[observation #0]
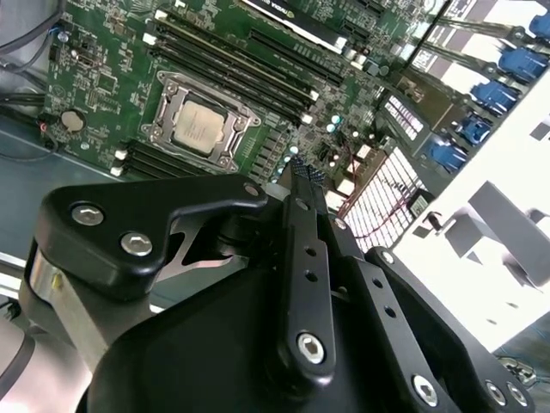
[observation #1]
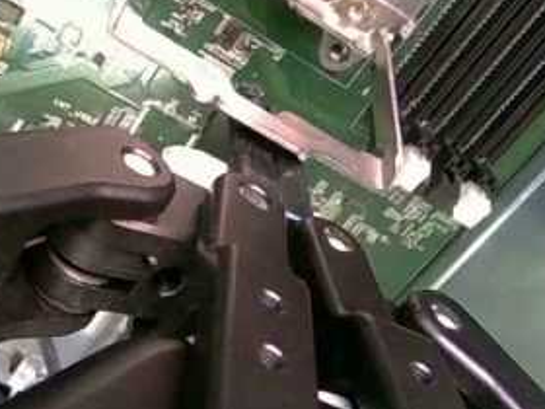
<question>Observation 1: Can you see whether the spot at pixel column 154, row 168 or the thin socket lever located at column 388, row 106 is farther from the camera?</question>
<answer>the thin socket lever located at column 388, row 106</answer>
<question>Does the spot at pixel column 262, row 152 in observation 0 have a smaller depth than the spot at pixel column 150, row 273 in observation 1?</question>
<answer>no</answer>
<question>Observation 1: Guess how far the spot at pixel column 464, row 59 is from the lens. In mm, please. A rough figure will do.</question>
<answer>about 201 millimeters</answer>
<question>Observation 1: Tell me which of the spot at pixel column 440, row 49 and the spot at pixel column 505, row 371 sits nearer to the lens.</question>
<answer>the spot at pixel column 505, row 371</answer>
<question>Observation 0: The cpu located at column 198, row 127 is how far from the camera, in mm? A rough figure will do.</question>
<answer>about 323 millimeters</answer>
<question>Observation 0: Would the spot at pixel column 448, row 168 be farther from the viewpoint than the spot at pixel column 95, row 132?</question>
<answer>no</answer>
